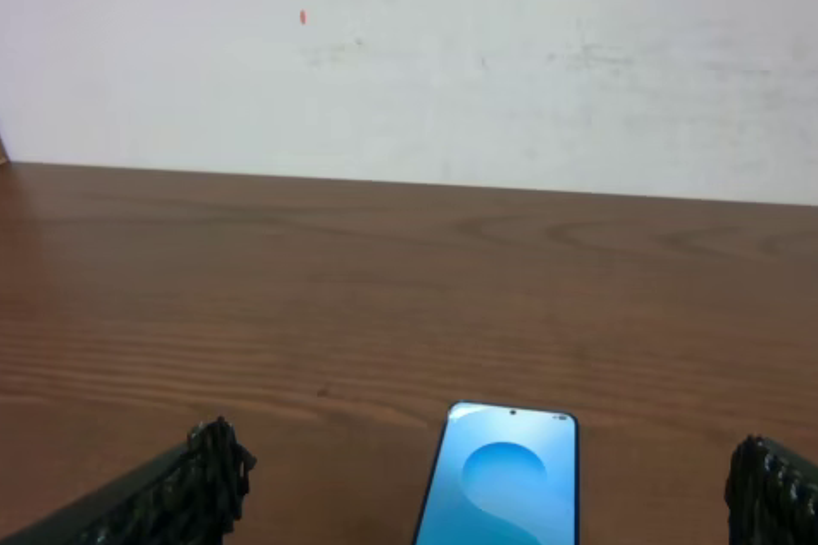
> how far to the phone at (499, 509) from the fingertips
The gap is 0.188 m.
